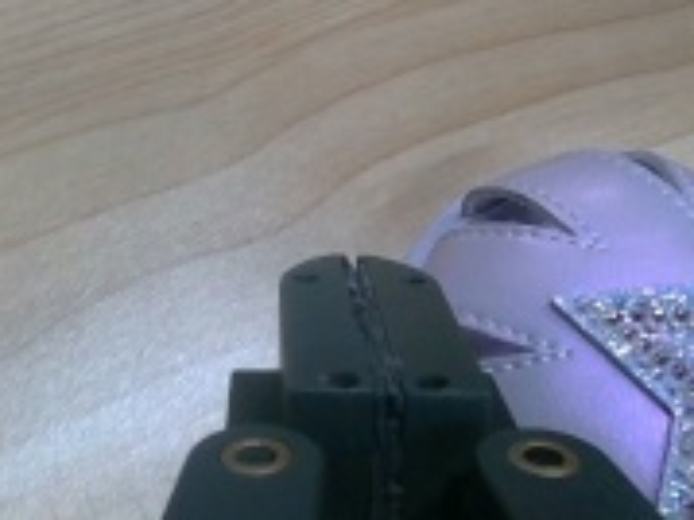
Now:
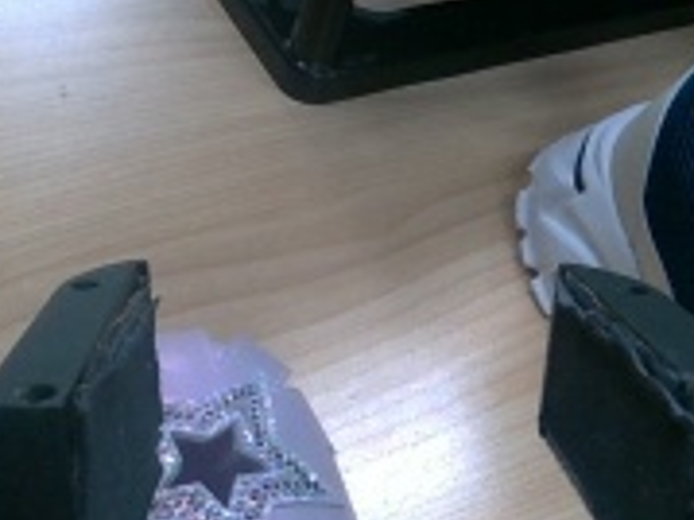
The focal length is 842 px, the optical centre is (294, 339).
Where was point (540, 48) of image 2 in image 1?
out of view
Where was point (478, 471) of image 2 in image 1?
out of view
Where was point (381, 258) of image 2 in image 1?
out of view
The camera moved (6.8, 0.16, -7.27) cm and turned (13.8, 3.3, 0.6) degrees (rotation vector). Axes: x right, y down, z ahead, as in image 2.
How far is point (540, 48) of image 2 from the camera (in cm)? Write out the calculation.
Match in image 1: out of view, so can't triangulate
Estimated depth ≈ 33.1 cm
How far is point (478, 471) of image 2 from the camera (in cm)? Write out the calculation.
Match in image 1: out of view, so can't triangulate
Estimated depth ≈ 22.6 cm
